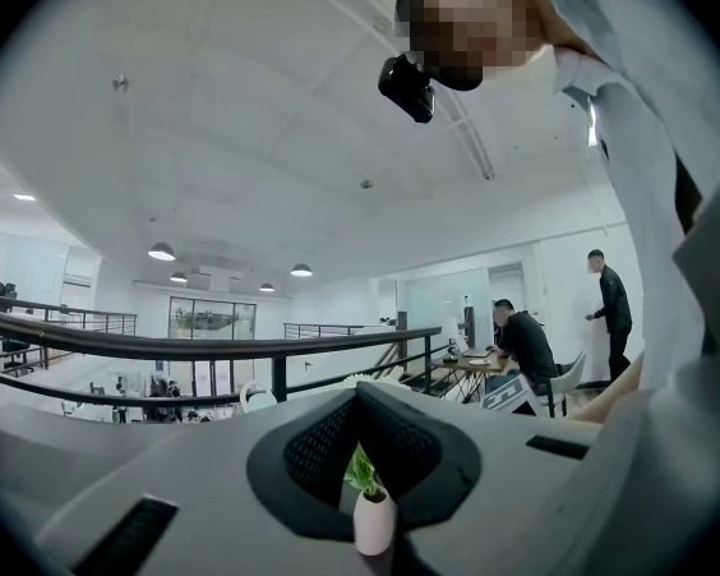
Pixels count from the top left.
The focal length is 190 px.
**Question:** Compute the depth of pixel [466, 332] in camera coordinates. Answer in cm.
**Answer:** Looks like 277.7 centimetres.

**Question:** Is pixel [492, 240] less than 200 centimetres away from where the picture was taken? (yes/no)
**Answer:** No

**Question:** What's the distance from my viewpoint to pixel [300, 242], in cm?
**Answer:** Maybe 549.5 centimetres.

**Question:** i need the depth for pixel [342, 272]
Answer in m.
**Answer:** 5.077 metres from the camera.

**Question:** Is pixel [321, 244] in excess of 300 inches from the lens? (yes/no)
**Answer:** No

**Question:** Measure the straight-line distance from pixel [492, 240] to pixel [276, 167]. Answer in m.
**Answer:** The distance is about 3.742 metres.

